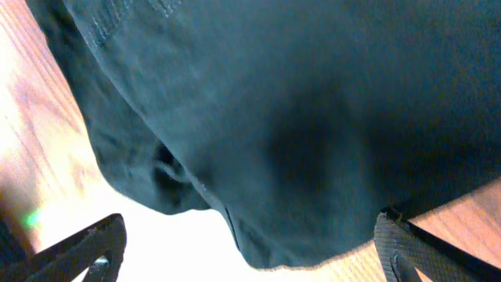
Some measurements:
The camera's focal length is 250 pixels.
the dark fabric at column 310, row 106 left-right relation to gripper: Right.
the dark fabric at column 310, row 106 forward offset from fingertips along the gripper's pointing direction: 2.3 cm.
